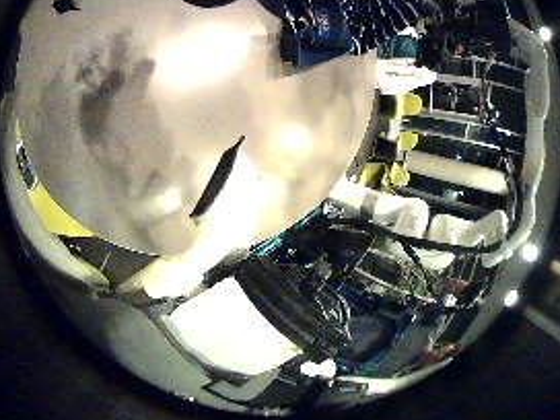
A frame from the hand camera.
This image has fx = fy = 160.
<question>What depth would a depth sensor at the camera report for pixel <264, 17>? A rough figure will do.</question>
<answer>4in</answer>
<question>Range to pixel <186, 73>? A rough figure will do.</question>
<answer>4in</answer>
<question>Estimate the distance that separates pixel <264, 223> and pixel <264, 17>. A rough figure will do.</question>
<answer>13in</answer>
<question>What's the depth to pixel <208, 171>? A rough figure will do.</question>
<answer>7in</answer>
